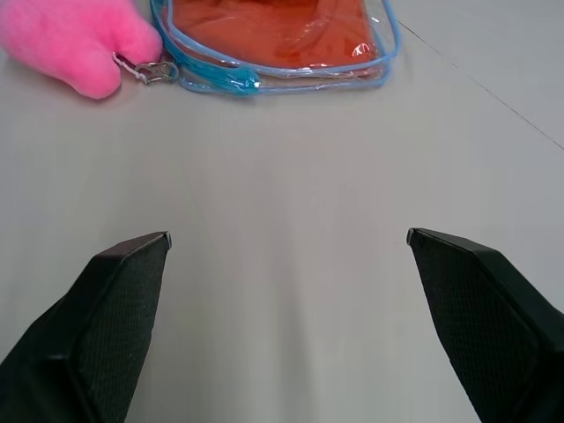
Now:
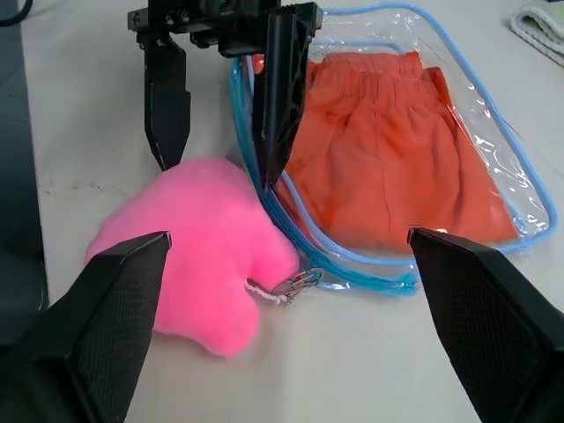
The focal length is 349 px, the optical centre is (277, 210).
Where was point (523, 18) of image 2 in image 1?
out of view
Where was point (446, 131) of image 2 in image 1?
out of view
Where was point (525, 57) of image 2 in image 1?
out of view
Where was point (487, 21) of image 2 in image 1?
out of view
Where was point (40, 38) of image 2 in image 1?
out of view
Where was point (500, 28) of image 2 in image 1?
out of view
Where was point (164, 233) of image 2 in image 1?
on the gripper
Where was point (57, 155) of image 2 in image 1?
out of view
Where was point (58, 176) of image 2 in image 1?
out of view
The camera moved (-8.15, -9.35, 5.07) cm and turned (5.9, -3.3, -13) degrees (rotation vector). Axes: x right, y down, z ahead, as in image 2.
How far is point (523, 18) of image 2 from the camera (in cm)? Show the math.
In image 1: out of view, so can't triangulate
Depth ≈ 44.7 cm
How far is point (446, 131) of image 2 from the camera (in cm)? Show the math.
In image 1: out of view, so can't triangulate
Depth ≈ 26.4 cm
